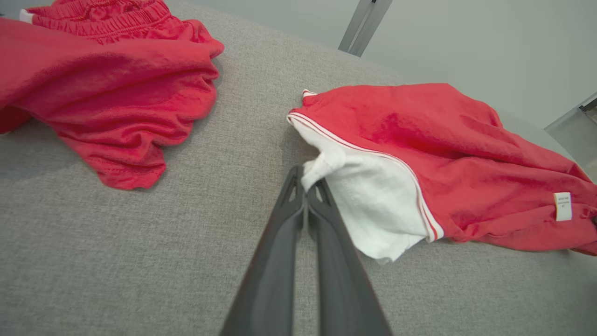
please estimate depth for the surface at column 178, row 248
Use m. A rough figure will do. 0.14
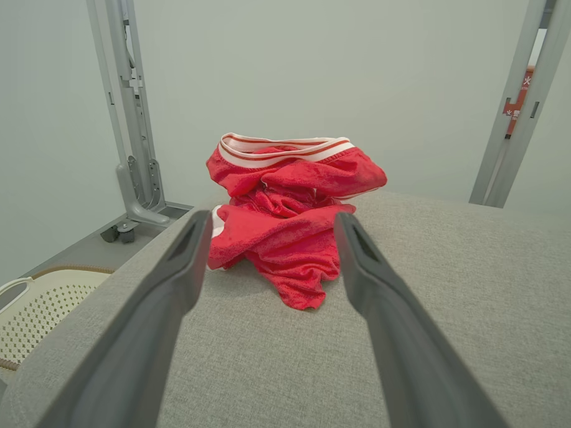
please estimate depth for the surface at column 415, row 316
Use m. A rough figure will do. 0.07
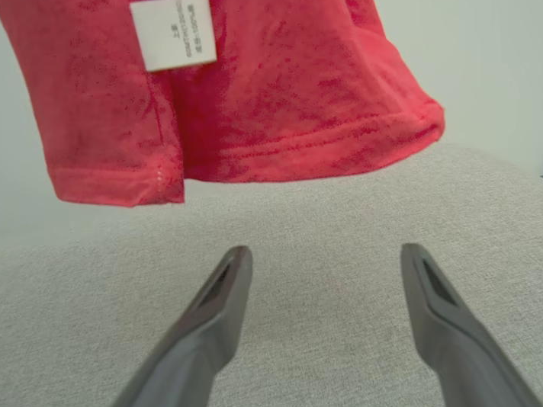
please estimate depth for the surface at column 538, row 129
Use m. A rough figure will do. 0.84
